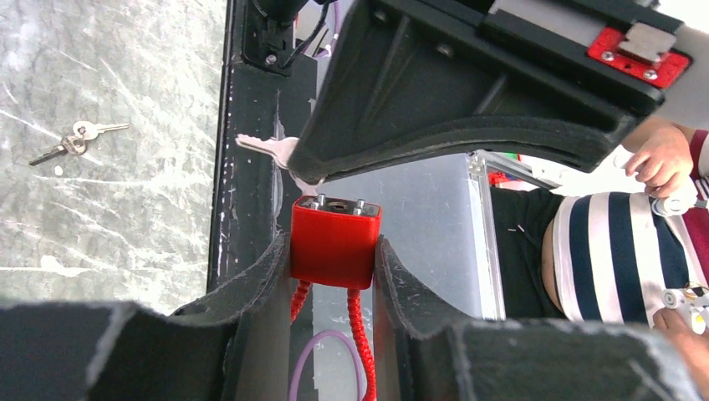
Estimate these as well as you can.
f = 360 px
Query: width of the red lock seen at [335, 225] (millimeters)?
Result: 31
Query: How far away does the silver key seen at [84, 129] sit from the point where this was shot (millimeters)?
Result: 329
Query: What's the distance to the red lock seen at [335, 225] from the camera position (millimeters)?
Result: 131
